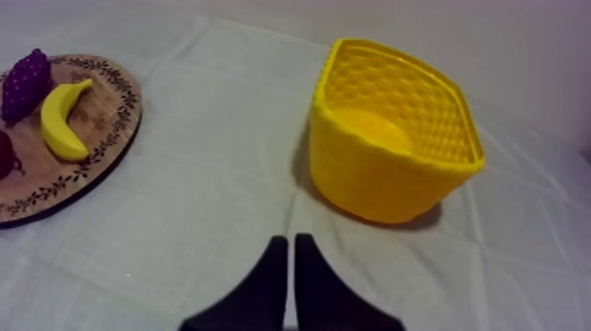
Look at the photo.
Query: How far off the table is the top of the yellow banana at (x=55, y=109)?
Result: 0.03 m.
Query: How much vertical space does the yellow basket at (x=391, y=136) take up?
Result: 0.11 m.
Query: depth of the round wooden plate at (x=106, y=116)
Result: 0.35 m.
